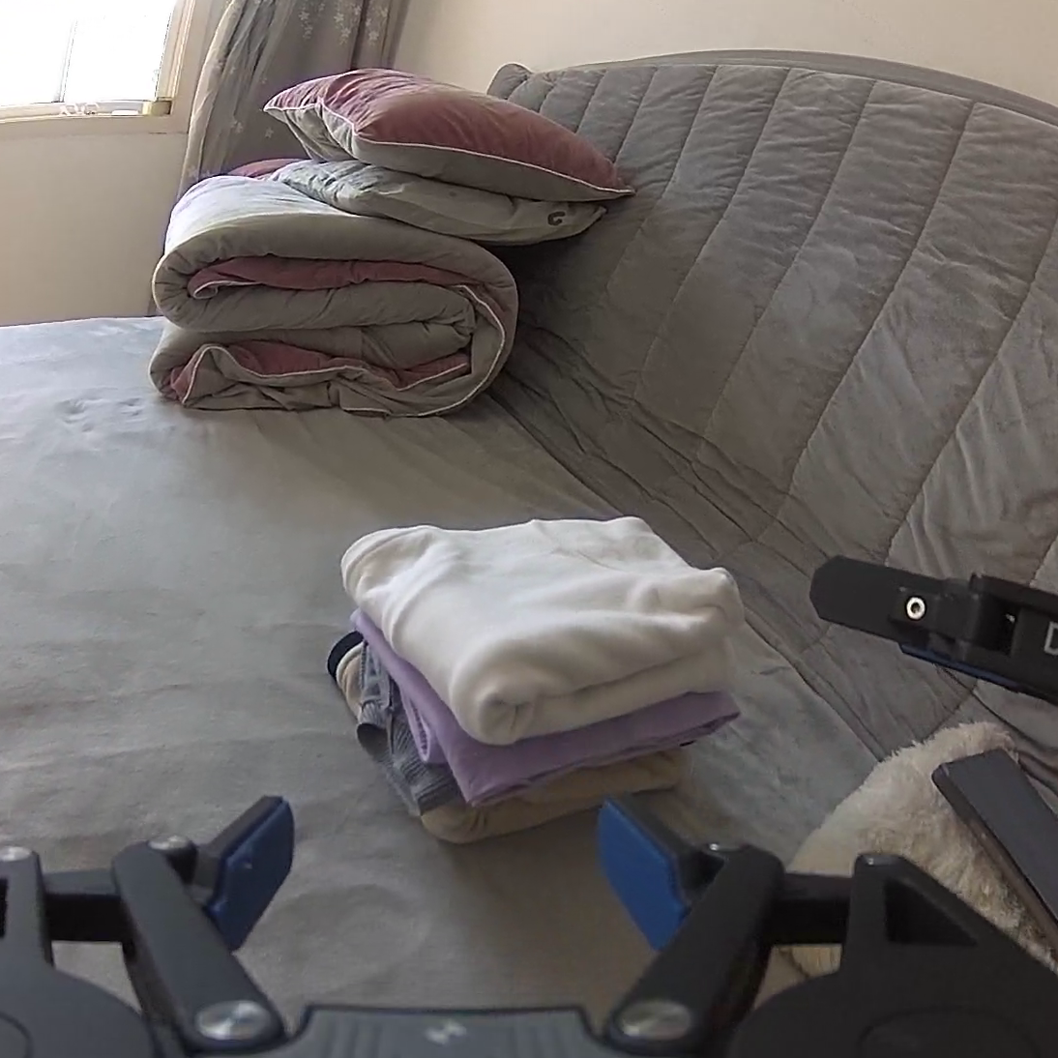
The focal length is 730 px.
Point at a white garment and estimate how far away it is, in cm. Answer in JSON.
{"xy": [542, 627], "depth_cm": 32.8}
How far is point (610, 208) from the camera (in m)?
0.895
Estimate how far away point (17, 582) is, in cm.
51.6
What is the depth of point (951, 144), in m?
0.460
